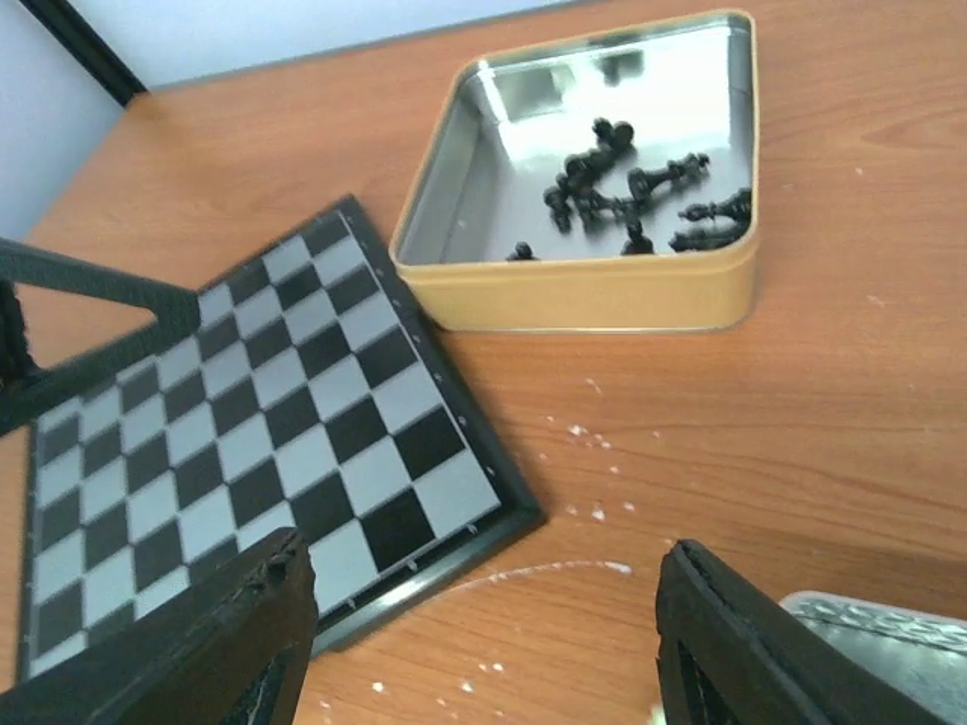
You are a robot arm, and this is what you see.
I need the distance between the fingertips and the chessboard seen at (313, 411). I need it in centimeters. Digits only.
25.3
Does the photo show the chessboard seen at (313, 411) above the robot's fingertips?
yes
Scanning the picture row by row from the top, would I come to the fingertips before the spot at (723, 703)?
yes
